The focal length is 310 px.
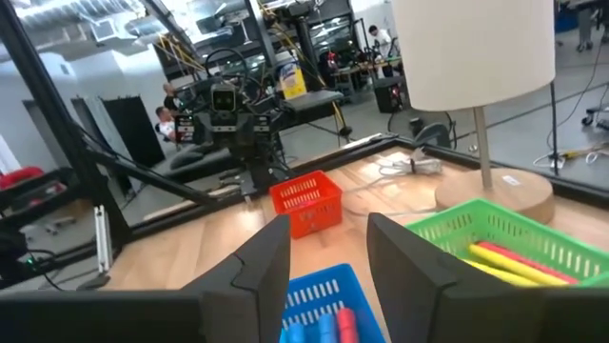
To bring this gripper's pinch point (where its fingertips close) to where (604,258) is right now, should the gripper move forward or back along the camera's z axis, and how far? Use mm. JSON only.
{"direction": "forward", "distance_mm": 135}

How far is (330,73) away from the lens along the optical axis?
4783 millimetres

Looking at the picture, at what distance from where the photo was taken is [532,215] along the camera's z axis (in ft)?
1.20

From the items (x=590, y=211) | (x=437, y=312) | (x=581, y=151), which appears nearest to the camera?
(x=437, y=312)

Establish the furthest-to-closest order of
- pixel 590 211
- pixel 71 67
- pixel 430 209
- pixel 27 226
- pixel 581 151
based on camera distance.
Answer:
pixel 71 67 > pixel 581 151 > pixel 27 226 > pixel 430 209 > pixel 590 211

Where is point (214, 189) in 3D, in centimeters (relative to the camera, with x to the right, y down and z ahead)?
(-26.4, 4.6, 93.6)

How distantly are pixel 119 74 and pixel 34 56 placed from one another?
4.72 meters

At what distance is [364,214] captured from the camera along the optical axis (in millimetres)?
529

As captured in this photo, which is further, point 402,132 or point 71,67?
point 71,67

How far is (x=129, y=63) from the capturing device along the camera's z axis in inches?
180.20

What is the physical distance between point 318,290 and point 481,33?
30.6cm

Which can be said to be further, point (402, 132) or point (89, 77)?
point (89, 77)

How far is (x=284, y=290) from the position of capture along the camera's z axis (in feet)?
0.29

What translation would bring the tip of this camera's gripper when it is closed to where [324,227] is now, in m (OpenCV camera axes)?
(0.029, 0.072, 0.414)

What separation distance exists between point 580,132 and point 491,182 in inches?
111.26

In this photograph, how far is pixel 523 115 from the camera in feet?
10.45

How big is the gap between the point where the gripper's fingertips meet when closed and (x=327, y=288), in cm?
23.6

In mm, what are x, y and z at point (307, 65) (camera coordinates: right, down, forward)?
(31, -529, 1498)

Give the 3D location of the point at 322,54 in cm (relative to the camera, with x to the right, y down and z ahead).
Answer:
(31.5, -180.9, 467.1)

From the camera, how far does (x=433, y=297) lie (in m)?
0.06

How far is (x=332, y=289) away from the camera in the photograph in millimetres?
322

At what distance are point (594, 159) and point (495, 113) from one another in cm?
157.8

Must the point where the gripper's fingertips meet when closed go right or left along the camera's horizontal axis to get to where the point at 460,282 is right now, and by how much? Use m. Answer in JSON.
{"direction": "right", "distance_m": 0.021}

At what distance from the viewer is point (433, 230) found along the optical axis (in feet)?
1.18

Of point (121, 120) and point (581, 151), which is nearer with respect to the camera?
point (581, 151)

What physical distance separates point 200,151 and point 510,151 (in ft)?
8.33

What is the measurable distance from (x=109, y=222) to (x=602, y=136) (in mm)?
3148
